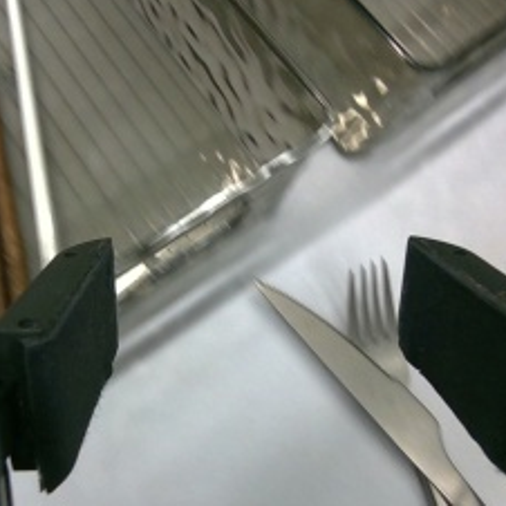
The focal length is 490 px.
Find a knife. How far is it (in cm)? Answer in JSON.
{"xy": [404, 419], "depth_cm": 20.6}
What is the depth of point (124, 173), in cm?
22.9
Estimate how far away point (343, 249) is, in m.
0.230
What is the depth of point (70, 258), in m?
0.089
